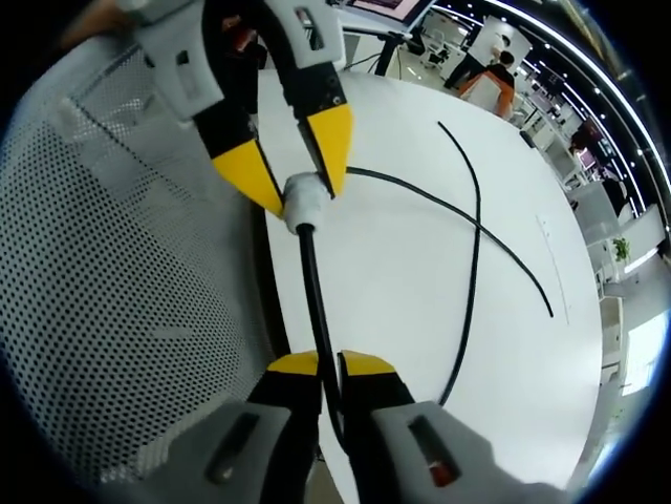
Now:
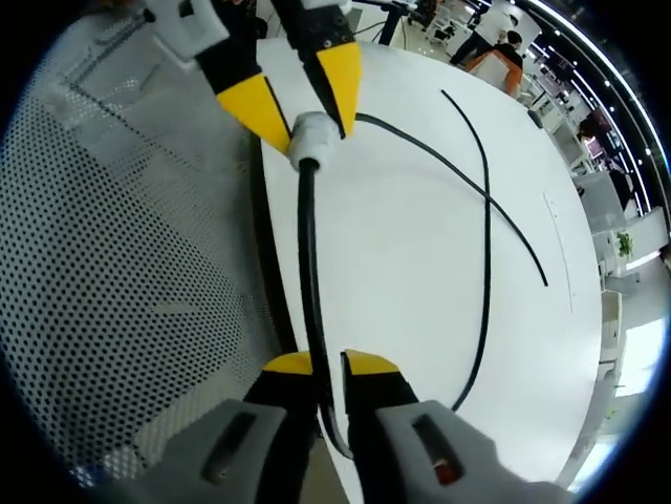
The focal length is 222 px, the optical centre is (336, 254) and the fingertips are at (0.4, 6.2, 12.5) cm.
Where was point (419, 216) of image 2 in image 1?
[411, 249]
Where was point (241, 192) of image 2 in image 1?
[240, 220]
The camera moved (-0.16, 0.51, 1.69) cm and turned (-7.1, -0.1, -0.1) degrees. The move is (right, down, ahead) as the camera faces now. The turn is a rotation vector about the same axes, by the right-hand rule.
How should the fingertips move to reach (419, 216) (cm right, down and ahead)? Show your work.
In image 1: (411, 249)
Lens distortion: small
Without the rotation = (411, 249) rotated by (7.1, 0.1, 0.1) degrees = (412, 221)
Disparity in x = 412 - 419 = -7 px, too small to triangulate
Depth ≈ 21.7 cm
Right of the camera ≈ 8.7 cm
Down from the camera ≈ -3.9 cm
From the fingertips = (right, down, depth) - fingertips = (8.7, -3.9, 21.7) - (0.4, 6.2, 12.5) = (8.3, -10.1, 9.2) cm
Between the fingers? no
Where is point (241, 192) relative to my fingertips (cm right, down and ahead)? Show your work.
In image 1: (240, 220)
Lens distortion: small
Without the rotation = (240, 220) rotated by (7.1, 0.1, 0.1) degrees = (238, 191)
Disparity in x = 238 - 241 = -3 px, too small to triangulate
Depth ≈ 19.4 cm
Right of the camera ≈ -9.1 cm
Down from the camera ≈ -5.9 cm
From the fingertips = (right, down, depth) - fingertips = (-9.1, -5.9, 19.4) - (0.4, 6.2, 12.5) = (-9.5, -12.1, 6.9) cm
Between the fingers? no
